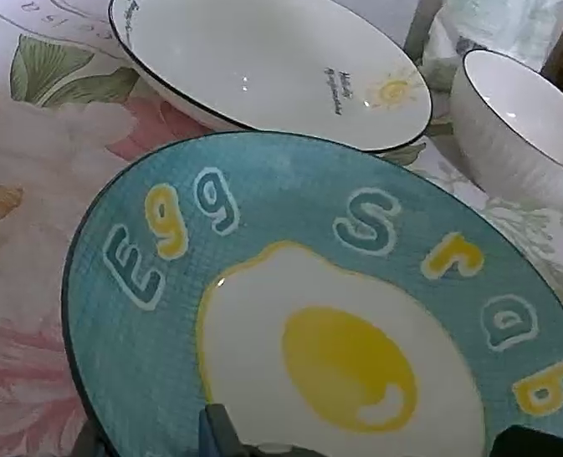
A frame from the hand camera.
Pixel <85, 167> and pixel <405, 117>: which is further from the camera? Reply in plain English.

Of pixel <85, 167> and pixel <405, 117>, the camera is farther from pixel <405, 117>.

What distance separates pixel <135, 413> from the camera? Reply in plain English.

The z-distance from the camera to pixel <135, 413> is 15.1cm.

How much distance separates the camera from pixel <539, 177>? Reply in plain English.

Measured from the camera, pixel <539, 177> is 34.4cm away.

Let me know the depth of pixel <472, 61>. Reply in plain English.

The photo places pixel <472, 61> at a depth of 38.9cm.

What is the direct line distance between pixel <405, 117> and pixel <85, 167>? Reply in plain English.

The direct distance between pixel <405, 117> and pixel <85, 167> works out to 19.4cm.

